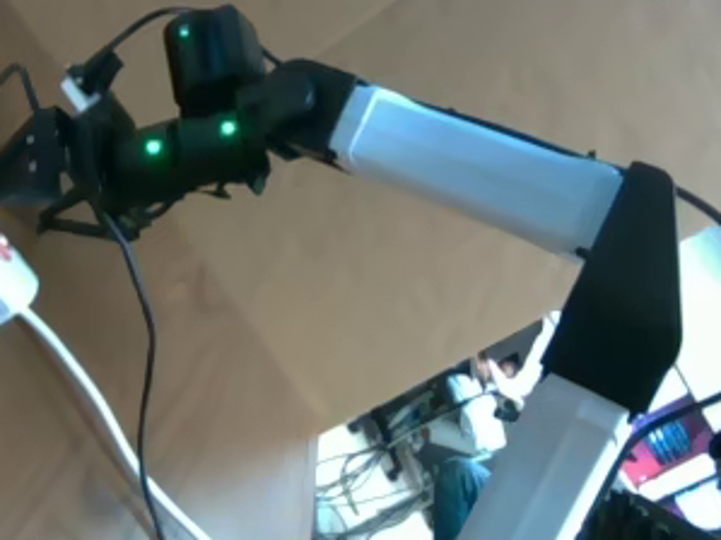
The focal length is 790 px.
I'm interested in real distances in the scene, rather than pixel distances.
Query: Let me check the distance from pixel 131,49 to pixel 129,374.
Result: 42.4 cm.
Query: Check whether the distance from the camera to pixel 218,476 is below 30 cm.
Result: No.
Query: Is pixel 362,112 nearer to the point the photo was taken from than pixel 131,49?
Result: Yes.
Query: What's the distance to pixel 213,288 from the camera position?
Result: 96.6 cm.
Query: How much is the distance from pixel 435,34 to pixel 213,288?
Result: 39.5 cm.
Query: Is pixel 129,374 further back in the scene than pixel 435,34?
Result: No.
